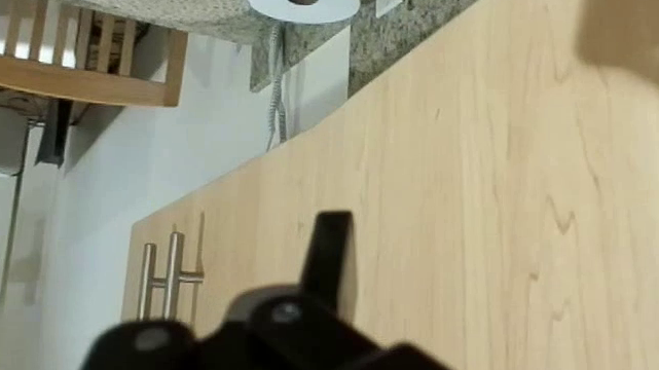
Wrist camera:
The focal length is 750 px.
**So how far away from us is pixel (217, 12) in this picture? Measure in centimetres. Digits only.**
146.1

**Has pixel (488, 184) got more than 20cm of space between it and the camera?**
Yes

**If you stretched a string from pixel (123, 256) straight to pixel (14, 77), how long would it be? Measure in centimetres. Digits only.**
106.3

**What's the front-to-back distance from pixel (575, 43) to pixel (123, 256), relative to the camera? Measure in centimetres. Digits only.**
232.1

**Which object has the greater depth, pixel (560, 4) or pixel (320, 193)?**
pixel (320, 193)

